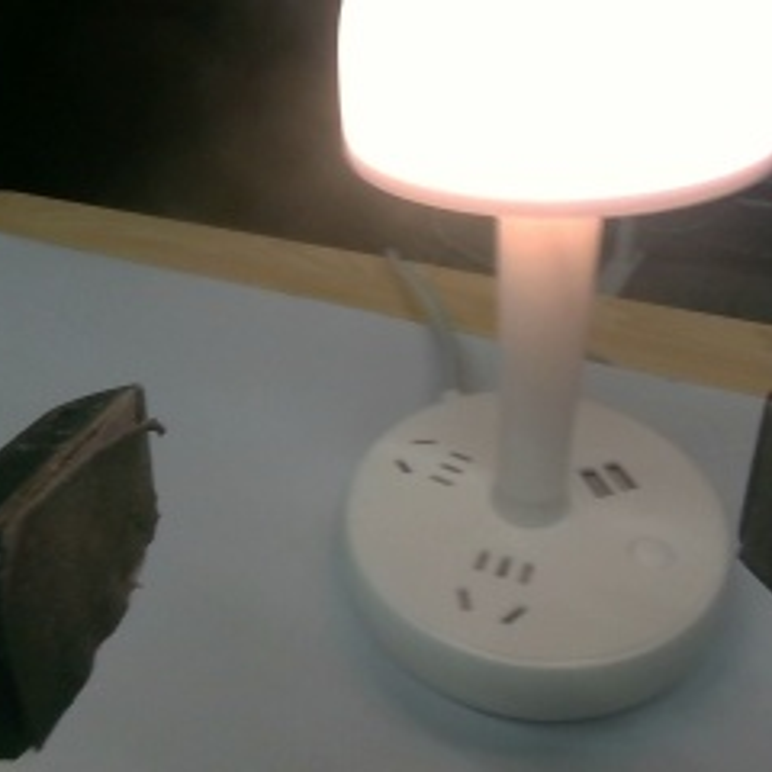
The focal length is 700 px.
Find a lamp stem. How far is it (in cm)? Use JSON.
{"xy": [548, 246], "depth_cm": 15.6}
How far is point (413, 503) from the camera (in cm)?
21.9
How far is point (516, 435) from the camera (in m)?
0.192
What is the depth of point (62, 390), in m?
0.333
